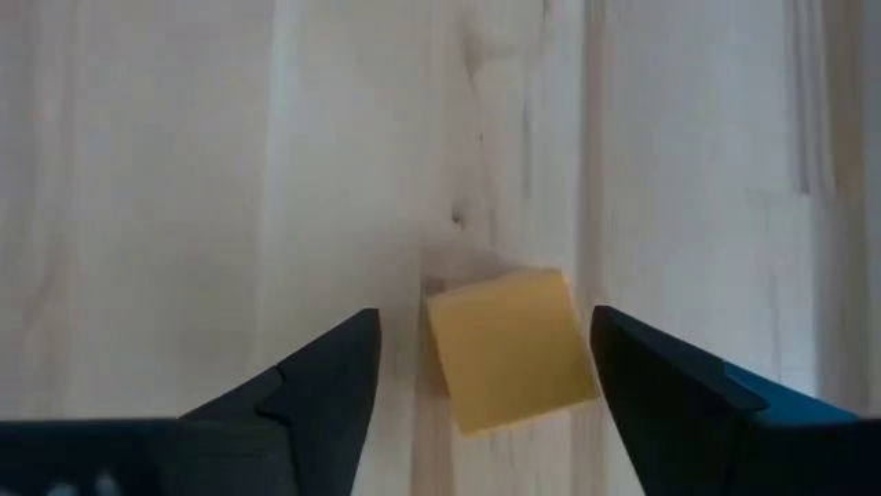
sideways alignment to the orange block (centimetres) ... right by 0.3
